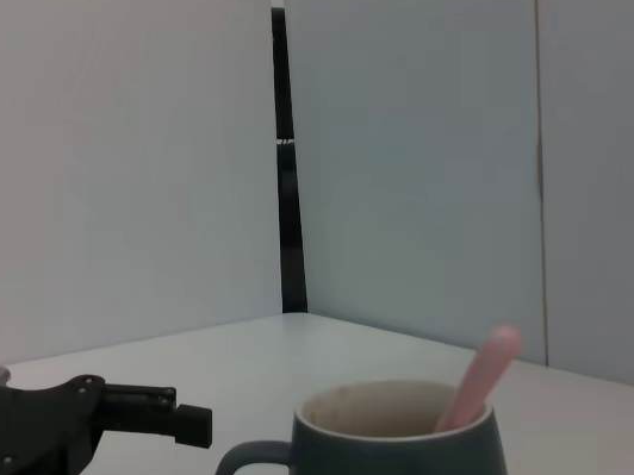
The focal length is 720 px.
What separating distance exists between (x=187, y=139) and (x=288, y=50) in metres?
0.185

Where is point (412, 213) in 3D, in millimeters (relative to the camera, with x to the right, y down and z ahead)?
(102, -25, 771)

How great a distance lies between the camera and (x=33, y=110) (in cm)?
75.2

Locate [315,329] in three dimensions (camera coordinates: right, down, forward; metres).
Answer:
(-0.002, 0.109, 0.852)

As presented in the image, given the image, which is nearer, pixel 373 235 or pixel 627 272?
pixel 627 272

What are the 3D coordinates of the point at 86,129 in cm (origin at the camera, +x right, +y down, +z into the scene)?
(-25.2, -11.8, 78.6)

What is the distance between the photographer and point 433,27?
71.7cm

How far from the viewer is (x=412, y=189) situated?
0.767 metres

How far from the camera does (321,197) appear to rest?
908 millimetres

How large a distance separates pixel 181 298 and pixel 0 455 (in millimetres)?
548

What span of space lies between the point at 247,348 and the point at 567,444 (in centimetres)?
38.5

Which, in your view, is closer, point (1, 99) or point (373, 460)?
point (373, 460)

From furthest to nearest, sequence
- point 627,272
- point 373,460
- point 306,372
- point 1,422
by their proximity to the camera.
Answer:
point 306,372
point 627,272
point 1,422
point 373,460

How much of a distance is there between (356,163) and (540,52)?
0.273 meters

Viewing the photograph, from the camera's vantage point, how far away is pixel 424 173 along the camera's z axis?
750 mm

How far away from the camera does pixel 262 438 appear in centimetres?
50.1

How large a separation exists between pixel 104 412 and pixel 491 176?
439mm

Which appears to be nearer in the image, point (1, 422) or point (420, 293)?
point (1, 422)

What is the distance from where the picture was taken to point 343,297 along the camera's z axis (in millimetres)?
893

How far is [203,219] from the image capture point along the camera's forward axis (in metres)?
0.877

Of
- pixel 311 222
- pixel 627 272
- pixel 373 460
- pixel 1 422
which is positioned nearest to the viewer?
pixel 373 460

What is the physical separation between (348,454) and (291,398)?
0.337m

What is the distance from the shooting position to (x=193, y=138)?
86.3 centimetres
